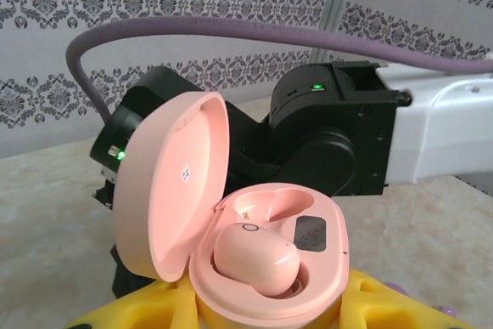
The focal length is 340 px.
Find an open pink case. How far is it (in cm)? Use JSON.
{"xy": [170, 184], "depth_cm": 8.7}
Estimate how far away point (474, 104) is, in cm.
16.3
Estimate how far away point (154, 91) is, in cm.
17.7
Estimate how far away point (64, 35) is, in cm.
45.4
